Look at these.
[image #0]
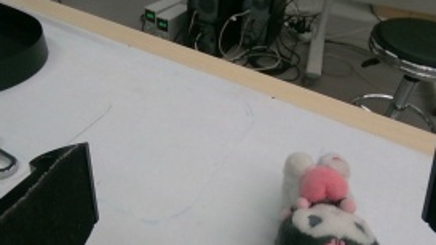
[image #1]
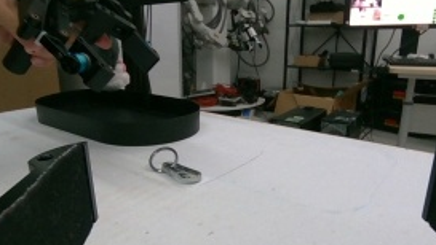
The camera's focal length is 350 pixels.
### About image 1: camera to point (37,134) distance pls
18.7 inches

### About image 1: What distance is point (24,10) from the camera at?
10.7 inches

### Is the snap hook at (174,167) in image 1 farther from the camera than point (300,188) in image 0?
Yes

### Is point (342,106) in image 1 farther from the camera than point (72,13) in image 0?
Yes

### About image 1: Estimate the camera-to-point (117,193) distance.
11.8 inches

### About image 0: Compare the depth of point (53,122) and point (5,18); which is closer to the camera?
Point (53,122)

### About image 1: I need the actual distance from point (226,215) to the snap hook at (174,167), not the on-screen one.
3.7 inches

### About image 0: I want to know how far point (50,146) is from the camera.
11.9 inches

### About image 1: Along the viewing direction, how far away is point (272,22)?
134.4 inches

